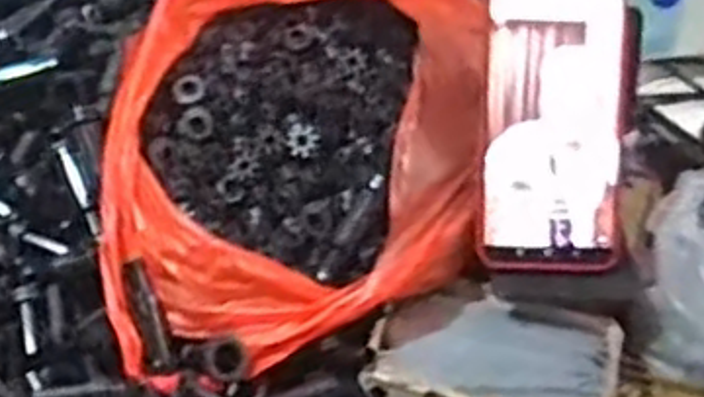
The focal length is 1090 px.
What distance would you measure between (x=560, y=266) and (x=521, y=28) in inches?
5.27

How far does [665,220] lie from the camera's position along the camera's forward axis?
64.3 cm

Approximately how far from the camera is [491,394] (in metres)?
0.586

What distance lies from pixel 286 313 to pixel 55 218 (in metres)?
0.160

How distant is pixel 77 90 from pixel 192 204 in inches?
4.34

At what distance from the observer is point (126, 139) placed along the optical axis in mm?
626

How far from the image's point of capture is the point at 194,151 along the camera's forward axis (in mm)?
644

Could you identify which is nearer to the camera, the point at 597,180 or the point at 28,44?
the point at 597,180

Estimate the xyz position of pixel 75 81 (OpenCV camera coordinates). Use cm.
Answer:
(-17.2, -7.3, 66.9)

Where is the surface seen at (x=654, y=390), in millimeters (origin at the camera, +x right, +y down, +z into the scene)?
(169, 107, 624)

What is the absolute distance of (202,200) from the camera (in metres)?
0.636

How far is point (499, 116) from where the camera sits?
23.54 inches

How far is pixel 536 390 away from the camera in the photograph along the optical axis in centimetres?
59.2

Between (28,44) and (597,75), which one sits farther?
(28,44)

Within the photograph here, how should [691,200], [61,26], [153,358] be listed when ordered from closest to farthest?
1. [153,358]
2. [691,200]
3. [61,26]

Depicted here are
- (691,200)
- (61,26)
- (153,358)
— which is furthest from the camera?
(61,26)

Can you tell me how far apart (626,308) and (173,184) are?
0.267 m

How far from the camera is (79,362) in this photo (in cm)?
59.1

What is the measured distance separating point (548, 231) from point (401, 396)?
0.122m

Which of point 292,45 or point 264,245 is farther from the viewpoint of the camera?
point 292,45

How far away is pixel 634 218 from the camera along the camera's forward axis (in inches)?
25.32

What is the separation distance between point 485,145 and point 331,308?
12.3 cm

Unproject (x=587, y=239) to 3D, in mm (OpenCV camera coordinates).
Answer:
(129, 22, 605)
